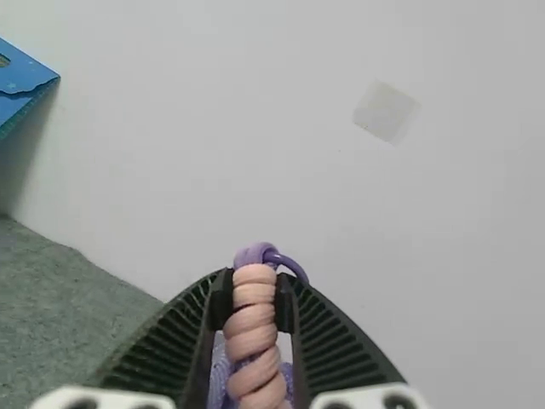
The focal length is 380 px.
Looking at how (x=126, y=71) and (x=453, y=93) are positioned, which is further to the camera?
(x=126, y=71)

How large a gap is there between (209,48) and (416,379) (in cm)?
50.5

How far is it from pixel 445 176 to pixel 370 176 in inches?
3.52

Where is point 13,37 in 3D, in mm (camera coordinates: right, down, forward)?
(-377, -237, 538)

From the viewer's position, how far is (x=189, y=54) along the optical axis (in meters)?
0.498

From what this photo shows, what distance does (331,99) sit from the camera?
1.559 ft

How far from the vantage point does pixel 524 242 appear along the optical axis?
18.28 inches

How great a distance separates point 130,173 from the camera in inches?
20.99

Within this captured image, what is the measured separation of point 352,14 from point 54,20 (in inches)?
15.83

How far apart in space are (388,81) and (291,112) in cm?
12.2

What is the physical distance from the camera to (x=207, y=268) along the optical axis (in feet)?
1.747

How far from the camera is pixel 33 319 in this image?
411 mm

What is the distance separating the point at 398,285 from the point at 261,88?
0.306m

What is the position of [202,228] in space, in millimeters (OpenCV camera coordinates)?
(-108, 32, 526)

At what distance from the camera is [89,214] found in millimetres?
552

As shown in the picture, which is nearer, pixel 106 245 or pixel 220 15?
pixel 220 15

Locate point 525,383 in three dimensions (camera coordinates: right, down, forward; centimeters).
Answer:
(30.9, 22.5, 48.2)

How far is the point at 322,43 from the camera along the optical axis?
0.468 metres

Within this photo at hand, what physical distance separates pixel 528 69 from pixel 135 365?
1.677ft

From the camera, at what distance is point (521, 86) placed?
0.442 meters
